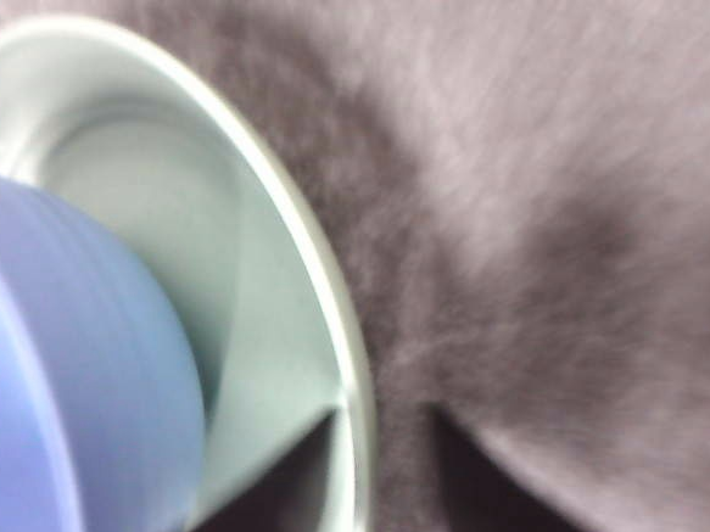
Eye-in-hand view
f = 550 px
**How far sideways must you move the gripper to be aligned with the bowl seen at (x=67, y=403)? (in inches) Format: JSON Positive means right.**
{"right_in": -2.3}

